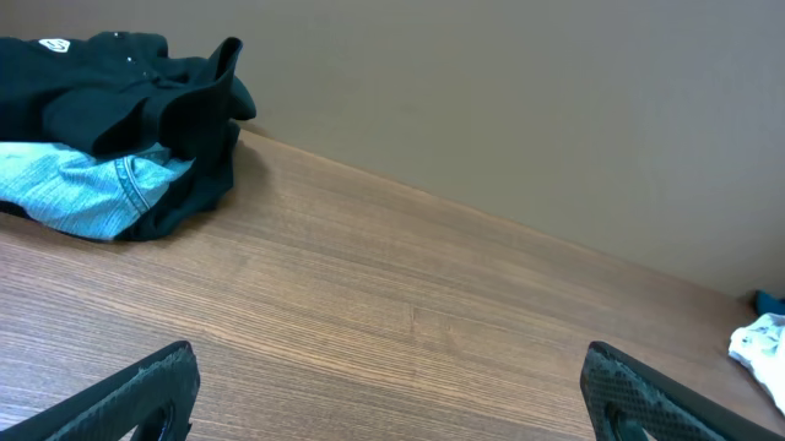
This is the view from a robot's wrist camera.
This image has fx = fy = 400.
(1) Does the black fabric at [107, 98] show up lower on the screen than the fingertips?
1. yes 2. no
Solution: 2
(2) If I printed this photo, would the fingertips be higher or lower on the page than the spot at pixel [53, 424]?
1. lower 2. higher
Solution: 2
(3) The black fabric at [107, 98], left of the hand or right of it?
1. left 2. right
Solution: 1
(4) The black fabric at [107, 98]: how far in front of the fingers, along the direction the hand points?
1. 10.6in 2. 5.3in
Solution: 1
